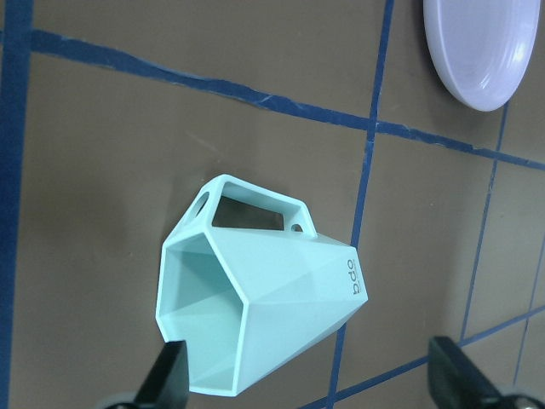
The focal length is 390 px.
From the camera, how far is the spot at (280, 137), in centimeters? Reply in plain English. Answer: From the lens, the spot at (280, 137) is about 26.2 cm away.
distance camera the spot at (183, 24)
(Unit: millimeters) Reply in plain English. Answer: From the viewpoint of this photo, the spot at (183, 24) is 209 mm away.
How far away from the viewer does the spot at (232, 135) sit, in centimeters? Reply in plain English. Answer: In this image, the depth of the spot at (232, 135) is roughly 23.9 cm.
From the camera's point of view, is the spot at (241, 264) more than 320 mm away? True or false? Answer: false
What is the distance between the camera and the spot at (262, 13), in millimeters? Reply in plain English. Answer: Relative to the camera, the spot at (262, 13) sits at a depth of 238 mm.
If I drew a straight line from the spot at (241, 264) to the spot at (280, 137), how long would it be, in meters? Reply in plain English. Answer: In the real scene, the spot at (241, 264) and the spot at (280, 137) are separated by 0.112 m, point to point.
